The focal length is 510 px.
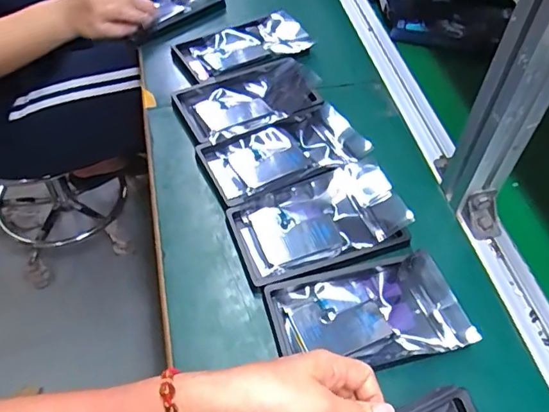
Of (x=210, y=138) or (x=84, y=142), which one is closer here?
(x=210, y=138)

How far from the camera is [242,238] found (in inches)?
19.61

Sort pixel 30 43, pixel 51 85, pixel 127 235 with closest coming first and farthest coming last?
pixel 30 43 → pixel 51 85 → pixel 127 235

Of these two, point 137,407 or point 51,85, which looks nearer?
point 137,407

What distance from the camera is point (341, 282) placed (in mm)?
470

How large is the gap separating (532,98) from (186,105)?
36.7 cm

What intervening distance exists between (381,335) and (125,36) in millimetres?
498

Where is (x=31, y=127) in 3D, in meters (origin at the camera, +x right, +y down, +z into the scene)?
(-0.409, -0.132, 0.866)

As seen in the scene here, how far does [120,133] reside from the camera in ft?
3.068

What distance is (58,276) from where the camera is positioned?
1.356 meters

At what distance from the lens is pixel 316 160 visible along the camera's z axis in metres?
0.554

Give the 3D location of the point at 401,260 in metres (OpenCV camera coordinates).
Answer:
(0.118, 0.050, 0.478)

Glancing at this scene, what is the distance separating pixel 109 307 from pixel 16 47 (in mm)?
857

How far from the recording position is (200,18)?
28.78 inches

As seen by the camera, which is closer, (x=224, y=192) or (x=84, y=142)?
(x=224, y=192)

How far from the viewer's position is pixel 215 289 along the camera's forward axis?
0.466 m

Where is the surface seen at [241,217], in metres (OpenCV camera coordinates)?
(-0.033, 0.011, 0.507)

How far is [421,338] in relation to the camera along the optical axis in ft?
1.426

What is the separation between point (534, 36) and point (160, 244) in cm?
36.0

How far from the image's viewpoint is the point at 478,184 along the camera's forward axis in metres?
0.495

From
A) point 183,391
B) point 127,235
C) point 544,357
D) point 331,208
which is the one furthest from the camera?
point 127,235

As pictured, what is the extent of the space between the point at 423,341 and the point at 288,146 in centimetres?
25.4

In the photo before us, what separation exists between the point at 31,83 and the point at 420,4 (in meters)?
0.616
